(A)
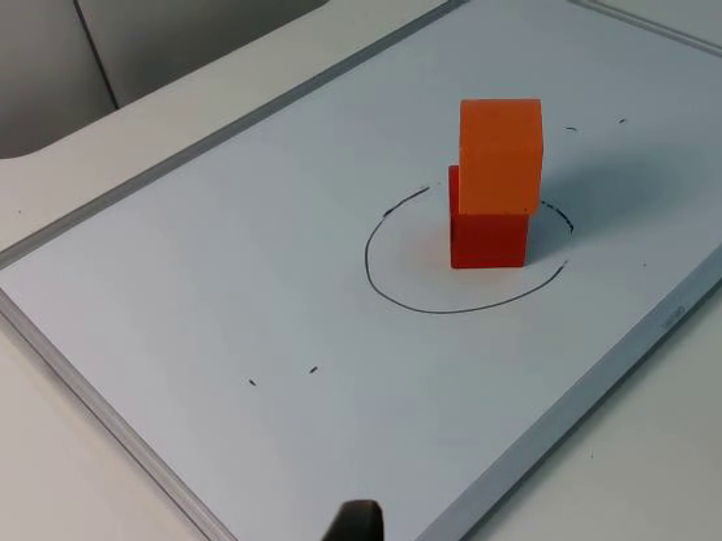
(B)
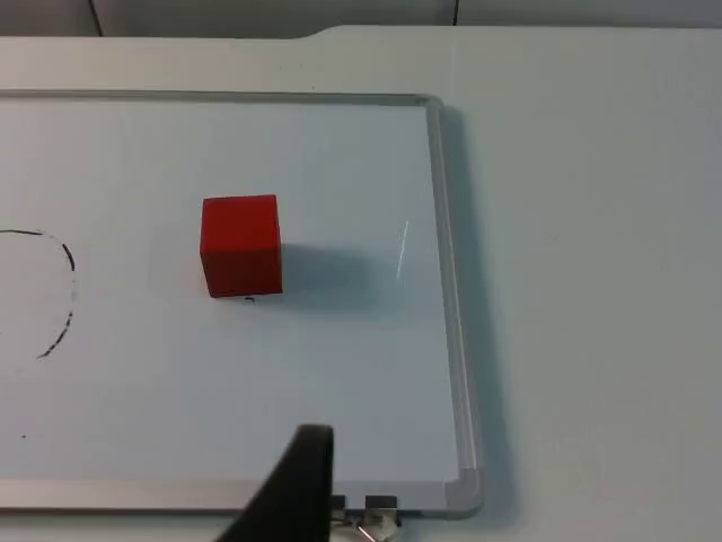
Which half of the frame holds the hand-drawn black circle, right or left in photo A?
right

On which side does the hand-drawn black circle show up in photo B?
left

